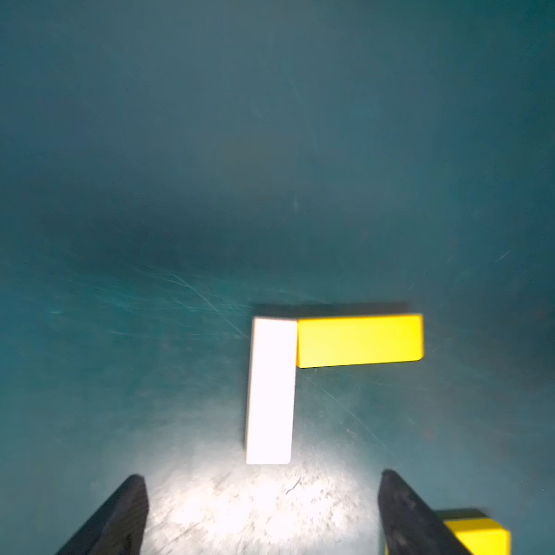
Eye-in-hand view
the yellow block at column 366, row 340 forward distance from tips along the gripper's pointing direction: 111 millimeters
the yellow block at column 366, row 340 offset left or right of the jaws: Right: 70 millimeters
